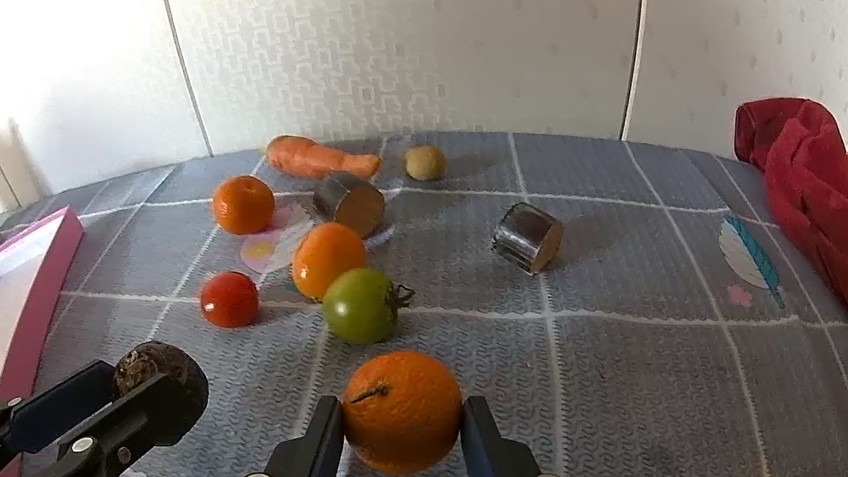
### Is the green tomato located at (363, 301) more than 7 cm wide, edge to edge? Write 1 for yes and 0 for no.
0

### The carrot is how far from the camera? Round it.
about 28 cm

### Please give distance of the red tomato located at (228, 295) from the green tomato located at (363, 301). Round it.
about 7 cm

